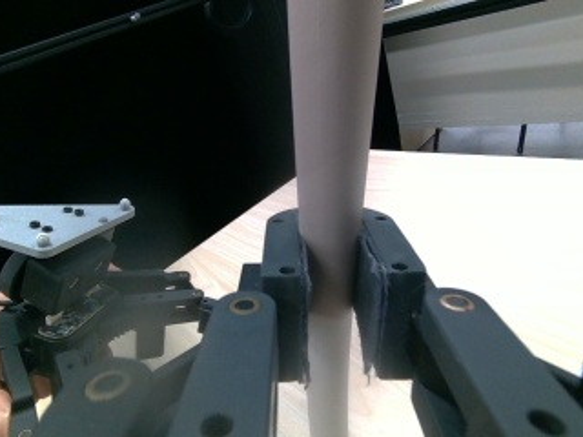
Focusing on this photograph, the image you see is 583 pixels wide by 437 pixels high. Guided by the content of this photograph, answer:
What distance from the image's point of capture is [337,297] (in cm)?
10.1

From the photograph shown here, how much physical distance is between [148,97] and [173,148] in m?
0.18

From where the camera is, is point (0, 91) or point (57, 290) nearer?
point (57, 290)

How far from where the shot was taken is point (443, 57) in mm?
1543

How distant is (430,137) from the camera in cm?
213.3

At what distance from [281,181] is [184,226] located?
1.564 ft

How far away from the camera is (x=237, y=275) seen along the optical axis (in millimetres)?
486

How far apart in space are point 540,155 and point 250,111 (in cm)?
119.1

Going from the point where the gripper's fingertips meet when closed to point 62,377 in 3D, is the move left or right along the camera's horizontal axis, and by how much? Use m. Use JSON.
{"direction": "left", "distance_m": 0.116}

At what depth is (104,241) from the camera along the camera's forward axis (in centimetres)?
23.4

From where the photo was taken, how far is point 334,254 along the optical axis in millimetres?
92

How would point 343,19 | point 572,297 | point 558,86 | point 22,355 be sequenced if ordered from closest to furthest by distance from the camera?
point 343,19
point 22,355
point 572,297
point 558,86

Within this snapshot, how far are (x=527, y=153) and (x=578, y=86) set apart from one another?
415 millimetres

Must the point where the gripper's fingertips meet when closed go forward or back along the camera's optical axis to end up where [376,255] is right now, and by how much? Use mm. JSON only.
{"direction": "back", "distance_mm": 28}

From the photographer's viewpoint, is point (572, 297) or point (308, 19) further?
point (572, 297)

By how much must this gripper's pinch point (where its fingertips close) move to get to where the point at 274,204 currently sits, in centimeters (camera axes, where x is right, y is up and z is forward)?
(-3.5, 2.8, 50.5)

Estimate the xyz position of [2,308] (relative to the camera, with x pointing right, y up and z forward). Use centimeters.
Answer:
(-15.5, -4.8, 21.0)

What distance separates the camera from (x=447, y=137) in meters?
2.11

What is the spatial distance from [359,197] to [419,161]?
1.682 ft

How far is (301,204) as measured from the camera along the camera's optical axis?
0.295ft

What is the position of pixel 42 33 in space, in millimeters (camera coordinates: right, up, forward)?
(-672, 500, 1060)

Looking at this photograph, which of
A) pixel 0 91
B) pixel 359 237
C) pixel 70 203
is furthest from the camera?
pixel 70 203

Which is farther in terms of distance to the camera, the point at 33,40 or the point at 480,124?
the point at 480,124

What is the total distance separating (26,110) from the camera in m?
1.06

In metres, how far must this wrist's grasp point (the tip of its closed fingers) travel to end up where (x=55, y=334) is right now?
0.17

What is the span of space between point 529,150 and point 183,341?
1.75m

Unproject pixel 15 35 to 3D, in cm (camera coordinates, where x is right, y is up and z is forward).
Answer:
(-71.8, 47.7, 102.1)
